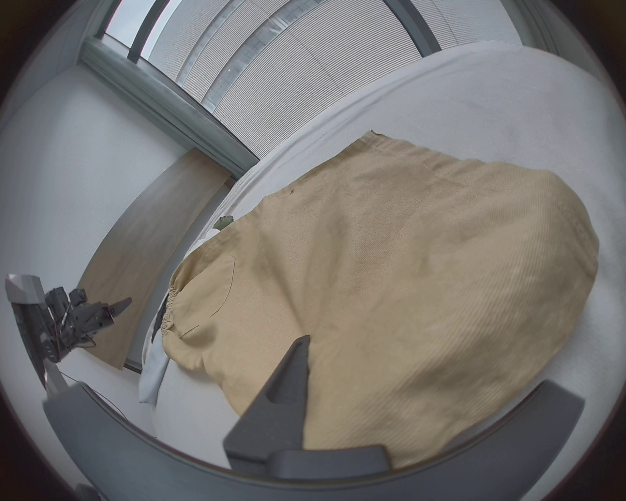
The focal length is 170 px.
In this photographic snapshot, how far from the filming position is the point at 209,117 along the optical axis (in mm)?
895

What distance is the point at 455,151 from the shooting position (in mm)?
93

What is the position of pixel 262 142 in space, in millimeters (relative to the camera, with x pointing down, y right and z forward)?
(-797, -363, 1083)

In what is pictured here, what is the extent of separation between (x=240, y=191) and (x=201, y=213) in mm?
533

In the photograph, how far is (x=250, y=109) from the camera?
89.5cm

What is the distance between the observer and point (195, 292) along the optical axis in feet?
0.695

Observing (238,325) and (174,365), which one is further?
(174,365)

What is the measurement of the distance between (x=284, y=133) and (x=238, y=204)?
78.8cm

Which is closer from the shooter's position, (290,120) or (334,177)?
(334,177)

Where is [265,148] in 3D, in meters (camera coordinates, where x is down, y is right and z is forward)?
(-0.767, -0.346, 1.115)

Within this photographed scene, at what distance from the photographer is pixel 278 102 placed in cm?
84.3

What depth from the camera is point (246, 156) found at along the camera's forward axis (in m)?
1.116

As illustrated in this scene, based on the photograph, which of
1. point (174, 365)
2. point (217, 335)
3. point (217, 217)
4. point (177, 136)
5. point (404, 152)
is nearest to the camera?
point (404, 152)

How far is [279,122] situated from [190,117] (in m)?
0.635

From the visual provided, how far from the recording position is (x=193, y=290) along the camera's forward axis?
0.217 m

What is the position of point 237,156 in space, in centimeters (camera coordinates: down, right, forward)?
(-70.7, -55.8, 110.0)

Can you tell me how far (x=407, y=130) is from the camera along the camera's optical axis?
0.150 metres

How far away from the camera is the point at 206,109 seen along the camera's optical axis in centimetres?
89.3

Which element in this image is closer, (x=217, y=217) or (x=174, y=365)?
(x=174, y=365)

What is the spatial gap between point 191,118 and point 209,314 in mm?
1375

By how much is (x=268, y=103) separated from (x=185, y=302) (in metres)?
1.214

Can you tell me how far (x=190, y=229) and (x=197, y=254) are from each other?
91.8 centimetres

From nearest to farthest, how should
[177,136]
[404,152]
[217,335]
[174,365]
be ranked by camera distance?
[404,152] < [217,335] < [174,365] < [177,136]
